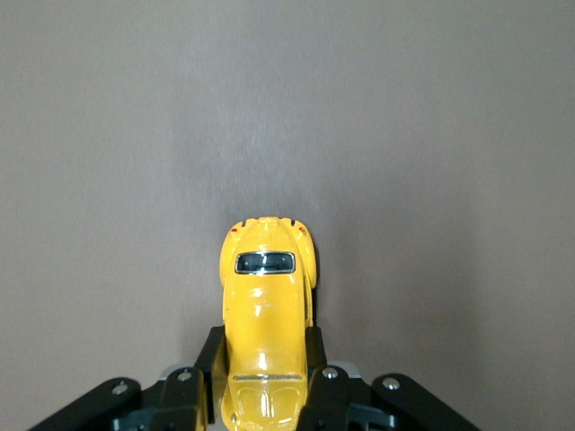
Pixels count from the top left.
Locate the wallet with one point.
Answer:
Wallet not visible.
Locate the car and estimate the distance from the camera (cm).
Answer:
<267, 333>, 14.6 centimeters
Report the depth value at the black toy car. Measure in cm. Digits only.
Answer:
Not in view.
